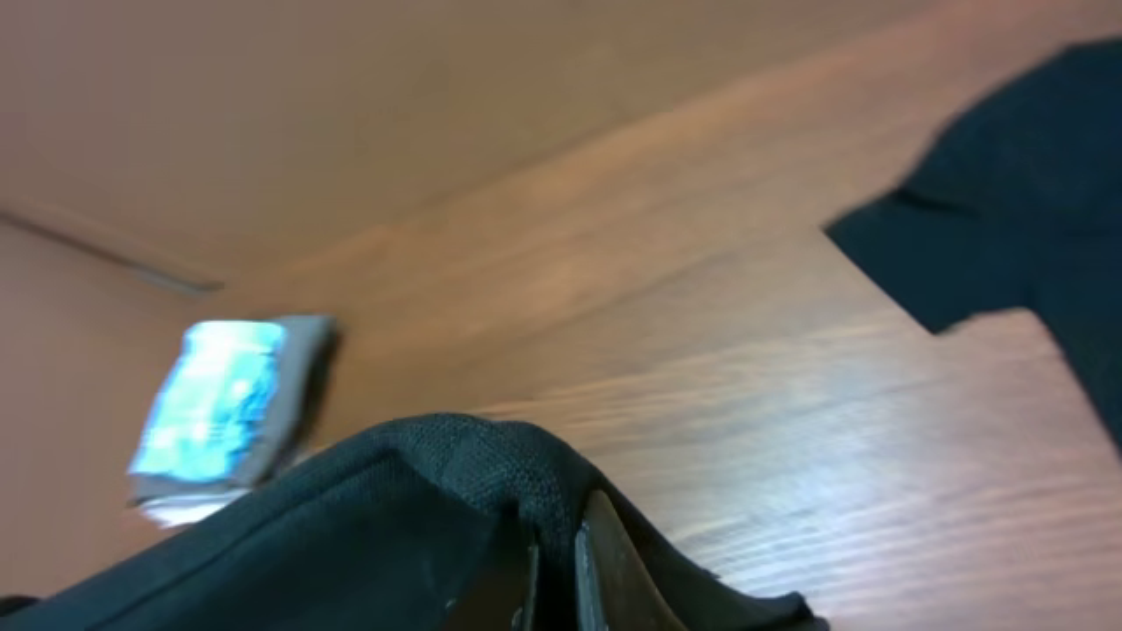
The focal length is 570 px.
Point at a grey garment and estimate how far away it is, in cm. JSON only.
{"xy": [309, 330], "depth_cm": 80.8}
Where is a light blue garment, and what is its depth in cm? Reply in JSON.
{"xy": [216, 393], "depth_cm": 78.1}
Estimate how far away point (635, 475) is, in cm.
56.7
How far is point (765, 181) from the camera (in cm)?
64.7
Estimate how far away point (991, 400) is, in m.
0.459
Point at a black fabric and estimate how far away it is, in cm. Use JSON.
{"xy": [991, 235], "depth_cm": 50.5}
